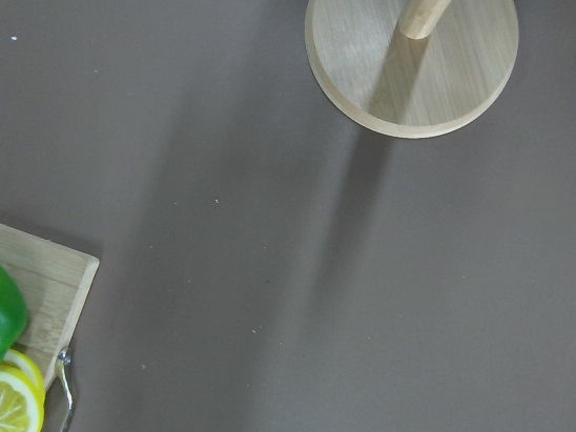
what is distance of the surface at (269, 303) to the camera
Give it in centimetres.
32.2 cm.
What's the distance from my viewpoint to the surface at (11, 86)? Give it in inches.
13.3 in.
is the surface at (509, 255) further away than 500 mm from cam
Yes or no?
No.
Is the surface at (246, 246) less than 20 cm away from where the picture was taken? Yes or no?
No.
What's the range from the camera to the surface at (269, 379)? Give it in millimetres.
317 mm.
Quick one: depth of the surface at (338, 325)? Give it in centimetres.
32.0 cm.
